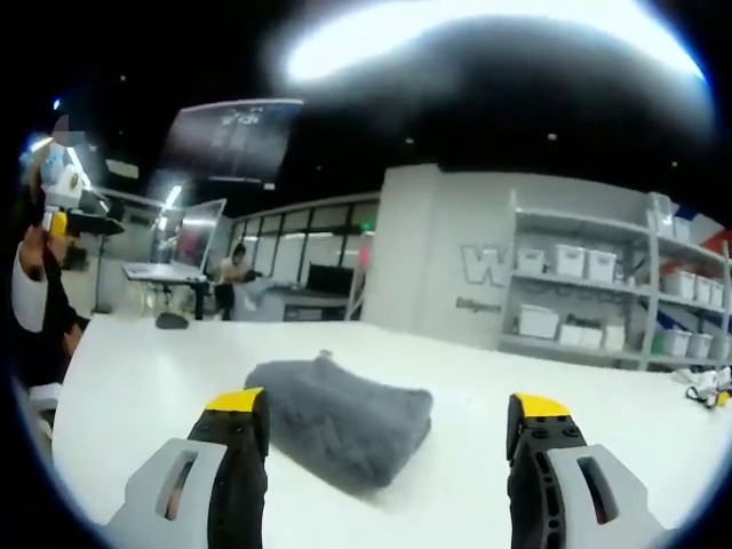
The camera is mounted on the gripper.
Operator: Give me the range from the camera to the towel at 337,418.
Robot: 19.8 centimeters.
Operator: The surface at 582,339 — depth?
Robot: 161.4 centimeters.
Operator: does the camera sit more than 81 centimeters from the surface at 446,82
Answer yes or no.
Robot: Yes.
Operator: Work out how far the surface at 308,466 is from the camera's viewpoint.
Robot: 18.1 centimeters.
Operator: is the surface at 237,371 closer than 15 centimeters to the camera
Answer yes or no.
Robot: No.
